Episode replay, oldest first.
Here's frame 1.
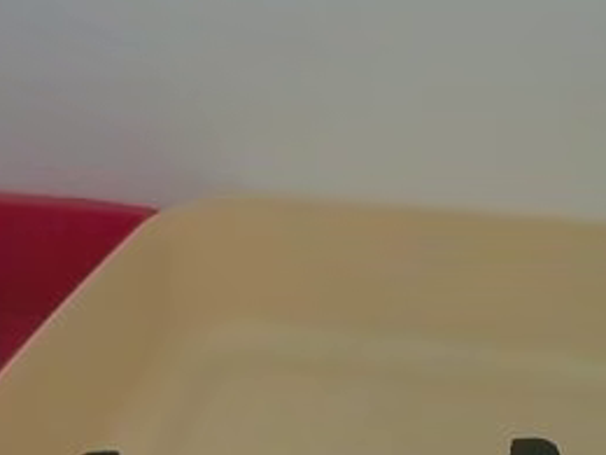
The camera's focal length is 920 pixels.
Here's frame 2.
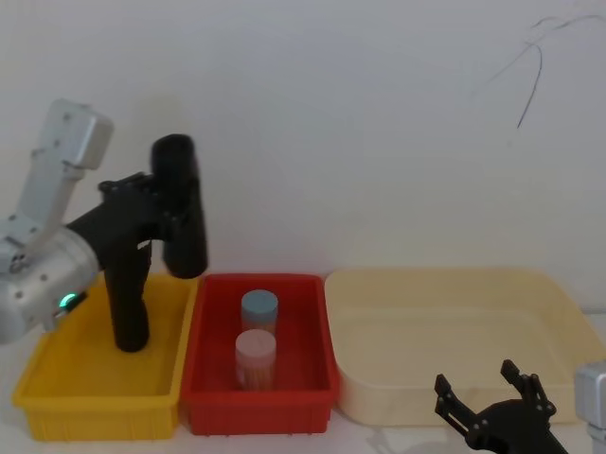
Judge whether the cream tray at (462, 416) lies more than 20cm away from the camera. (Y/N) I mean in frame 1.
Y
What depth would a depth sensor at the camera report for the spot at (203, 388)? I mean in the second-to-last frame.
I'd estimate 43.7cm.
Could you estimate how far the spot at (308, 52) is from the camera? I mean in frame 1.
About 43.8cm.
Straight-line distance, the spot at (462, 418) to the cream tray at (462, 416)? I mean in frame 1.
About 0.2cm.
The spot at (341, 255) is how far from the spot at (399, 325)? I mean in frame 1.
Roughly 4.6cm.
